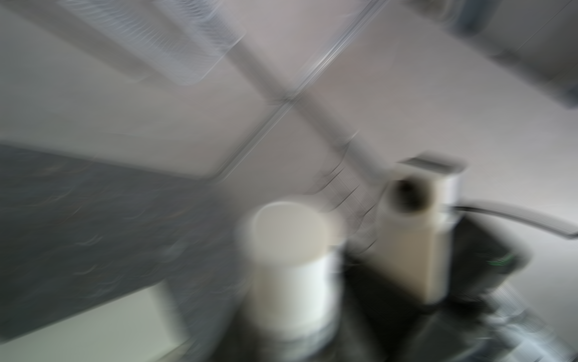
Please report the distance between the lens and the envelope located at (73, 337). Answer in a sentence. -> The envelope located at (73, 337) appears at a camera distance of 12.3 in.
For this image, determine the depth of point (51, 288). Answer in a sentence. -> The z-distance from the camera to point (51, 288) is 12.8 in.
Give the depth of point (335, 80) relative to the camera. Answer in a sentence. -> Measured from the camera, point (335, 80) is 32.0 in away.
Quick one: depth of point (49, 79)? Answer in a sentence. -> Point (49, 79) appears at a camera distance of 15.6 in.
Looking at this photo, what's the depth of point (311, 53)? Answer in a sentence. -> Measured from the camera, point (311, 53) is 31.0 in away.
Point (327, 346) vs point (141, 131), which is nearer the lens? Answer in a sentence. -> The nearer to the camera, of point (327, 346) and point (141, 131), is point (327, 346).
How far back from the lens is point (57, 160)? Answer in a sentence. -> Point (57, 160) lies at roughly 17.7 in from the camera.
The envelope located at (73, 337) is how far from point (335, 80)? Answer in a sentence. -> The distance separating point (335, 80) and the envelope located at (73, 337) is roughly 34.1 in.
